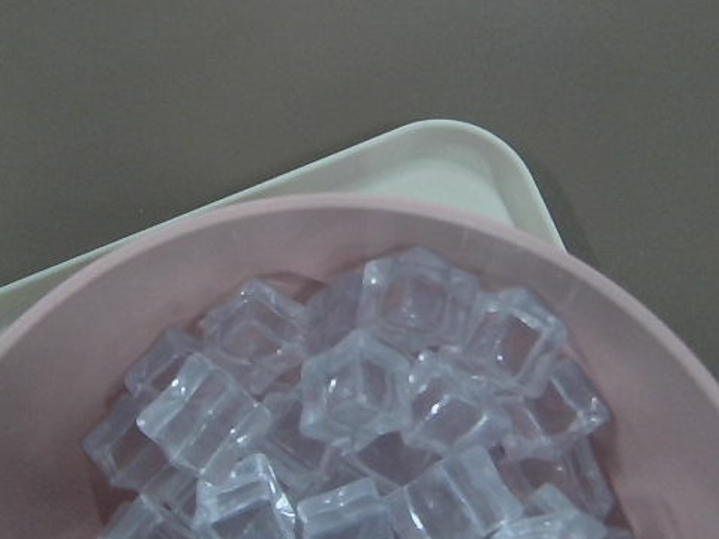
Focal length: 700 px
(1) Tell me the distance from the viewpoint to the pink bowl at (38, 378). Give it in m.
Solution: 0.168 m
(2) Tell me the distance from the viewpoint to the point at (415, 187). Give it in m.
Solution: 0.257 m
(3) Tell me the distance from the viewpoint to the point at (279, 481). Give it in m.
Solution: 0.183 m
(4) Tell me the distance from the viewpoint to the point at (282, 322). Give it in m.
Solution: 0.196 m
(5) Tell me the distance from the viewpoint to the point at (189, 241). Give it in m.
Solution: 0.161 m
